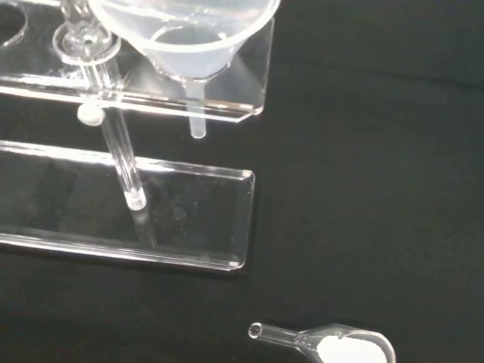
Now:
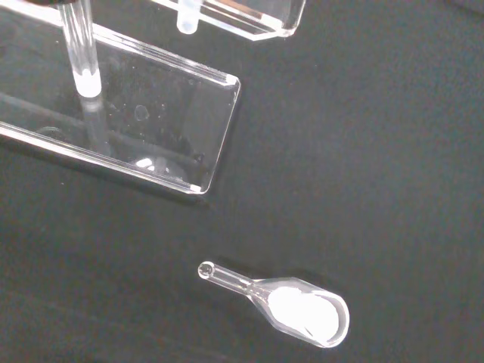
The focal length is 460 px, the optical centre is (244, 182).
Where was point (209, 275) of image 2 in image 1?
[258, 334]
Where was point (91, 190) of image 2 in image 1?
[149, 282]
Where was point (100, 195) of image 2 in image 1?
[157, 284]
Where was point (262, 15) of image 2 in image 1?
[240, 105]
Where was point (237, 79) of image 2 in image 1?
[251, 172]
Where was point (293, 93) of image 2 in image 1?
[299, 173]
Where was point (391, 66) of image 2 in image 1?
[377, 137]
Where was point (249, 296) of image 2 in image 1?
[297, 348]
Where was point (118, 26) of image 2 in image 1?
[152, 154]
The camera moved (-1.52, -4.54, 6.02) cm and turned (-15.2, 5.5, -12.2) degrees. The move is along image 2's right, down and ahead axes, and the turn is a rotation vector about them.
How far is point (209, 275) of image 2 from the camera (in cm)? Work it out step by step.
Match in image 1: (258, 334)
Lens distortion: small
Without the rotation = (258, 334) rotated by (15.2, -5.5, 12.2) degrees = (196, 203)
Parallax in y = 203 - 275 = -72 px
Pixels from centre = 203 - 182 = 21 px
Depth = (focal length * move down - pixels from centre * move ahead) / parallax = (460 * (-4.54) - 21 * 6.02) / (-72) = (-2088.4 - 126.42) / (-72) = -2214.82 / (-72) = 30.8 cm
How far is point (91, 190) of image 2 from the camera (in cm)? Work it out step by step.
Match in image 1: (149, 282)
Lens distortion: small
Without the rotation = (149, 282) rotated by (15.2, -5.5, 12.2) degrees = (98, 133)
Parallax in y = 133 - 190 = -57 px
Pixels from centre = 133 - 182 = -49 px
Depth = (focal length * move down - pixels from centre * move ahead) / parallax = (460 * (-4.54) - (-49) * 6.02) / (-57) = (-2088.4 - (-294.98)) / (-57) = -1793.42 / (-57) = 31.5 cm
